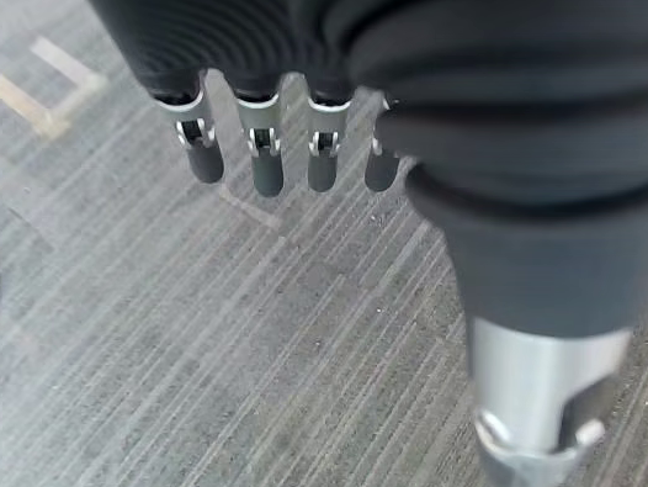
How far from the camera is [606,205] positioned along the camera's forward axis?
0.080 m

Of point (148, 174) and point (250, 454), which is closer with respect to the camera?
point (250, 454)

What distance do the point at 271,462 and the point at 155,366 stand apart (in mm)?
204

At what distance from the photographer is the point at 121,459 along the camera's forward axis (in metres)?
0.466

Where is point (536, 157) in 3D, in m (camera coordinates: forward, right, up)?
(0.074, 0.041, 0.016)

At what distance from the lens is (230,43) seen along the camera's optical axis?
68mm

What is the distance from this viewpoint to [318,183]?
197mm

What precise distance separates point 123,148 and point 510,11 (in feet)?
2.427

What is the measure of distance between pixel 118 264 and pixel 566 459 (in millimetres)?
611

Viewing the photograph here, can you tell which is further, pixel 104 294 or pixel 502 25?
pixel 104 294

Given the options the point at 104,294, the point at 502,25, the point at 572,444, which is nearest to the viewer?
the point at 502,25

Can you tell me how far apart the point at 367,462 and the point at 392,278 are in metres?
0.232

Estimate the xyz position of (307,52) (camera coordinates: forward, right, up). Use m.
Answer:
(0.067, -0.003, 0.032)

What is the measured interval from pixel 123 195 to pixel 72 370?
28.2 centimetres

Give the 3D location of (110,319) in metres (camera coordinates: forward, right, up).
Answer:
(0.550, -0.310, -0.111)

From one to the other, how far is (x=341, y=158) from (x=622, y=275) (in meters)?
0.551

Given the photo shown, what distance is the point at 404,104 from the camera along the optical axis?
88 millimetres

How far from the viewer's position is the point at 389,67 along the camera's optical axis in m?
0.063

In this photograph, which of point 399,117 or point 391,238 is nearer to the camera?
point 399,117

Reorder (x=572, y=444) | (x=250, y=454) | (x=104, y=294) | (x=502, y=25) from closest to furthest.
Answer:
(x=502, y=25), (x=572, y=444), (x=250, y=454), (x=104, y=294)

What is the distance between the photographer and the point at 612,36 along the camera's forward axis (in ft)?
0.200

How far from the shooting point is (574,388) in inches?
4.29

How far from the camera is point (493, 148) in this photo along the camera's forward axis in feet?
0.256
